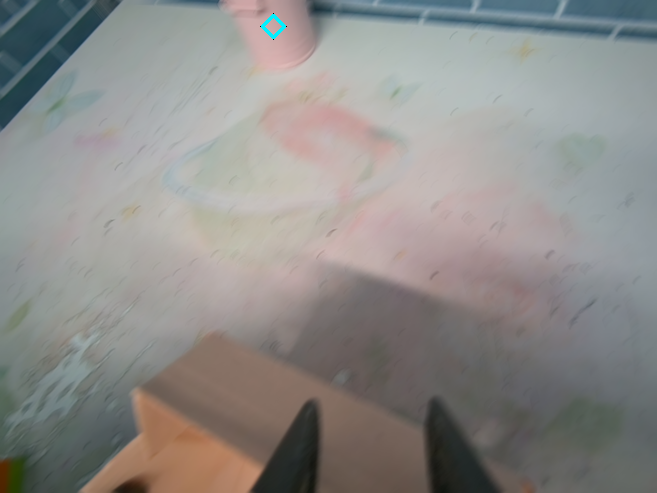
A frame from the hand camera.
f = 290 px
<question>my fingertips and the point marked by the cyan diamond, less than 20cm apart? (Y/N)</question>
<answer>N.</answer>
